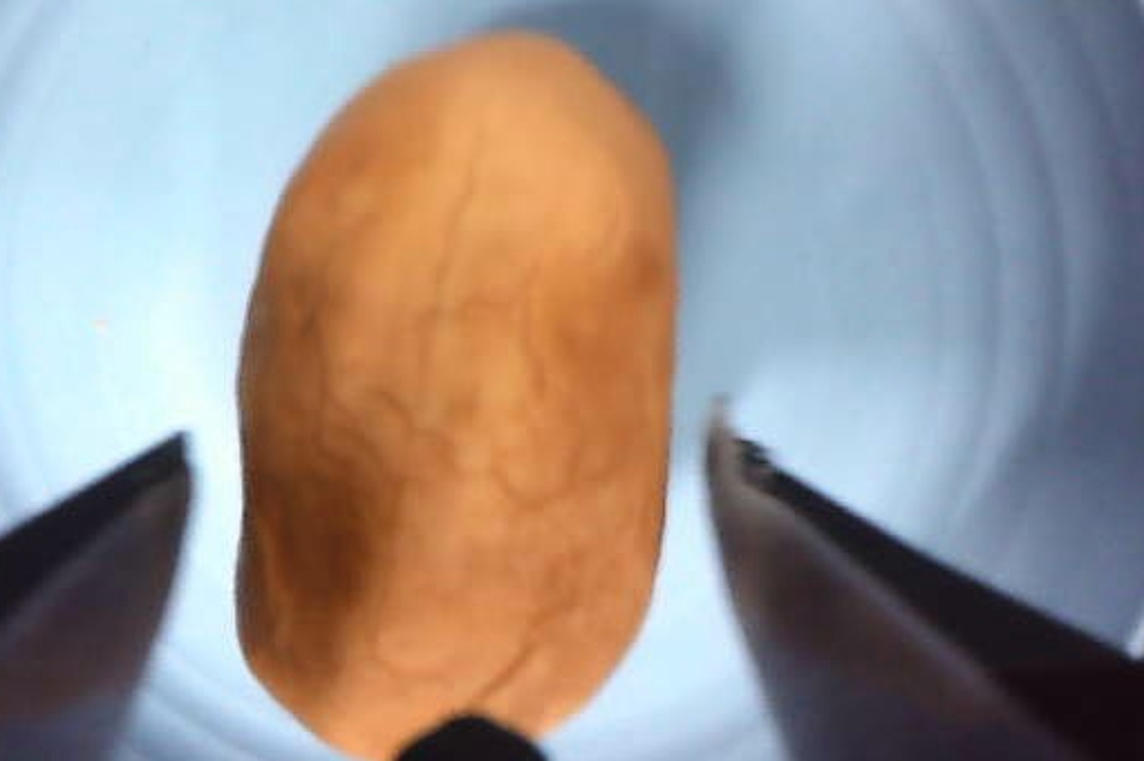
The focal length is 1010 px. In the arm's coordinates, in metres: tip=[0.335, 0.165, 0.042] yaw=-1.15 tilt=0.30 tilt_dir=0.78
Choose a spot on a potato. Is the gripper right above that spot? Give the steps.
Potato: at (460, 493)
Where the gripper would land: (453, 458)
Error right in the image ≈ 0.004 m
Error up in the image ≈ 0.005 m (measured parallel to the ground, though from here the point appears below the landing spot)
Image right, in the arm's axes = (cos(yaw), sin(yaw)) = (cos(-1.15), sin(-1.15)) = (0.408, -0.913)
Image up, in the arm's axes = (-sin(yaw), cos(yaw)) = (0.913, 0.408)
Move = error right * image right + error up * image up = 0.004 * (0.408, -0.913) + 0.005 * (0.913, 0.408) = (0.006, -0.002) m
New position = tip + move = (0.335, 0.165) + (0.006, -0.002) = (0.341, 0.163) m
Distance to move = sqrt(0.006^2 + (-0.002)^2) = 0.006 m
Lined up (within 0.02 m)? 0.006 < 0.02, so yes
